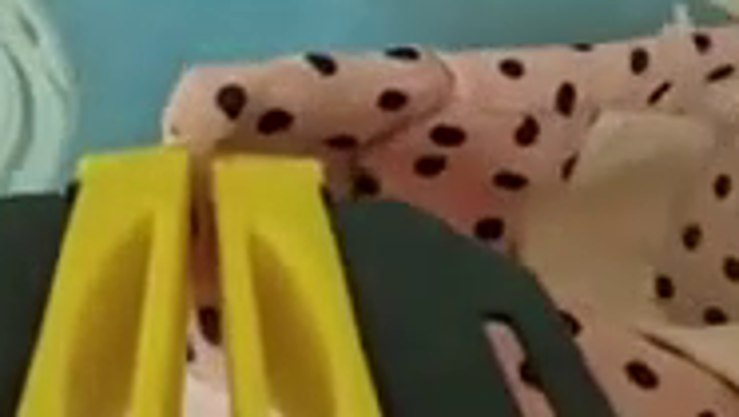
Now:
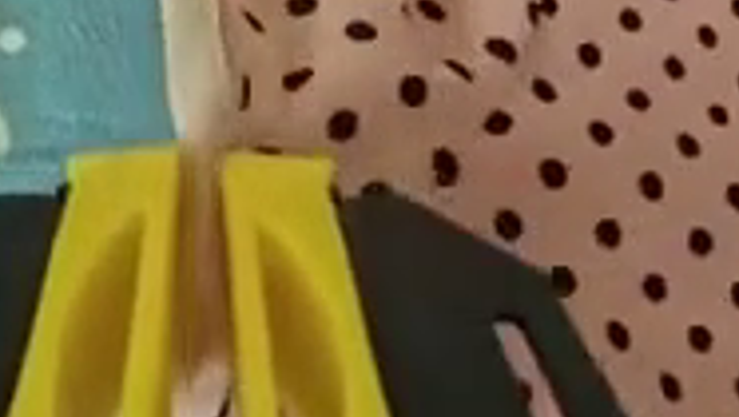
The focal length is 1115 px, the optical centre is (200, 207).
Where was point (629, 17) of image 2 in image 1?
out of view
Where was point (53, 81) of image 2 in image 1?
out of view
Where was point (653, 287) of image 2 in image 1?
out of view
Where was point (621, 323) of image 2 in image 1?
out of view
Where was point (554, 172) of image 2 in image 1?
out of view
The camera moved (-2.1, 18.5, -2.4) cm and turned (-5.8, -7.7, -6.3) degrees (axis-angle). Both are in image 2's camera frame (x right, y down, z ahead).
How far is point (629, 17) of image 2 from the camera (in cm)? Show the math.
In image 1: out of view, so can't triangulate
Estimated depth ≈ 29.9 cm
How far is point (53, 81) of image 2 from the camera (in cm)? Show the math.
In image 1: out of view, so can't triangulate
Estimated depth ≈ 27.3 cm
